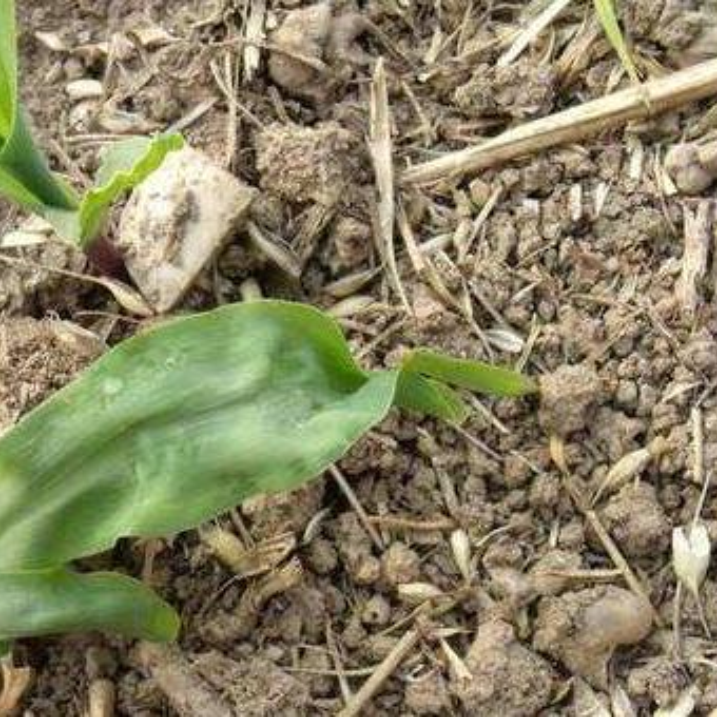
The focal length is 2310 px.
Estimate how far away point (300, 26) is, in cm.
37.8
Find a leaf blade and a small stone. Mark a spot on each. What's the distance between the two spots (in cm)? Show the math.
Leaf blade: at (171, 433), depth ≈ 33.0 cm
Small stone: at (180, 224), depth ≈ 36.2 cm
Offset across the image ≈ 3.2 cm
Depth offset = 36.2 - 33.0 = 3.2 cm
Distance = √(offset across the image² + depth offset²) = √(3.2² + 3.2²) = 4.5 cm
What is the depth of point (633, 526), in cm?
33.7
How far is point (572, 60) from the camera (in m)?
0.37
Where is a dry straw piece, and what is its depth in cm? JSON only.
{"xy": [580, 123], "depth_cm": 36.3}
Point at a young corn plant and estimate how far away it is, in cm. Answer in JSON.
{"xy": [79, 462], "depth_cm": 33.2}
